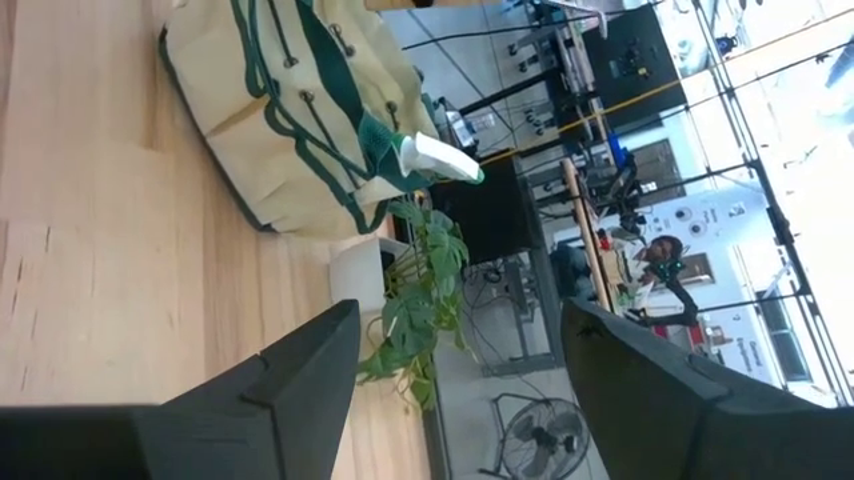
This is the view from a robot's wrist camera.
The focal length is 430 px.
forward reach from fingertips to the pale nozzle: 205 millimeters.
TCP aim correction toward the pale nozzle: 3 millimeters to the left; 5 millimeters up.
